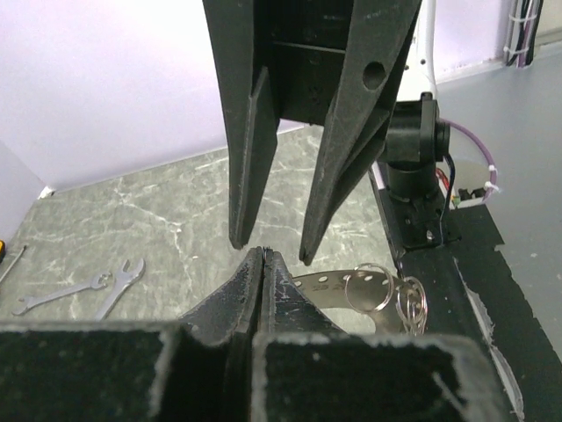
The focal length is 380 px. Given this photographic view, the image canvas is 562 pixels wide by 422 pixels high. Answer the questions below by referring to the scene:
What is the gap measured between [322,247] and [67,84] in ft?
1.87

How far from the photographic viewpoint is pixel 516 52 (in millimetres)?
651

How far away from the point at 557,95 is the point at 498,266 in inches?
13.56

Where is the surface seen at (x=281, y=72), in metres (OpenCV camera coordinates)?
(0.000, -0.063, 0.173)

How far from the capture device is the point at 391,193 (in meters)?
0.52

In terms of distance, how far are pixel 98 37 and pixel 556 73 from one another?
0.77m

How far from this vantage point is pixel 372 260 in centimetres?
47.9

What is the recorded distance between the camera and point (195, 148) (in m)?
0.82

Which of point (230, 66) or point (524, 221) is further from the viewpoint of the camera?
point (524, 221)

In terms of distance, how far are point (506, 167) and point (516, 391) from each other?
29.9cm

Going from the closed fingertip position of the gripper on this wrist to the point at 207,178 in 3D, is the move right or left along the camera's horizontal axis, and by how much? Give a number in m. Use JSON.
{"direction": "left", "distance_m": 0.129}

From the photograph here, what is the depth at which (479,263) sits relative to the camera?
1.413ft

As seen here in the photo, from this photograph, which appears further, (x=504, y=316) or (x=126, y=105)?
(x=126, y=105)

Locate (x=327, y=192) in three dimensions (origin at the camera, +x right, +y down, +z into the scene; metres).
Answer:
(0.018, -0.007, 0.149)

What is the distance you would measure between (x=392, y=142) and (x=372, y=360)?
0.42 metres

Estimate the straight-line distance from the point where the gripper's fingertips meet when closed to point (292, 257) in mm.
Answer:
373

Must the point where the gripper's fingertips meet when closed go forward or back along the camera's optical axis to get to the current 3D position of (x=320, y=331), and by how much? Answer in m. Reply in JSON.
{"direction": "back", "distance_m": 0.076}

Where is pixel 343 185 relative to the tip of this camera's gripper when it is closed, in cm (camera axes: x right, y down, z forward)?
(3.4, -3.0, 2.5)

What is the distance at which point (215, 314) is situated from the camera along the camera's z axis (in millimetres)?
85

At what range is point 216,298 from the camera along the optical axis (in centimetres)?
9.5

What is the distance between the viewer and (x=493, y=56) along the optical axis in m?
0.69

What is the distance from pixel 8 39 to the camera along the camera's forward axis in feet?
2.11

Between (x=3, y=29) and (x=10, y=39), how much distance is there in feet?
0.05

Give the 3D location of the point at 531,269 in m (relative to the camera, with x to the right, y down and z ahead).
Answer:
(0.274, 0.064, 0.409)

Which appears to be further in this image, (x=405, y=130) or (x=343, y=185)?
(x=405, y=130)

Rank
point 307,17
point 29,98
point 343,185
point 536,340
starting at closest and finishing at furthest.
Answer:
1. point 307,17
2. point 343,185
3. point 536,340
4. point 29,98

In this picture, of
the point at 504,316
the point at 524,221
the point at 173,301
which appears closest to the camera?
the point at 504,316
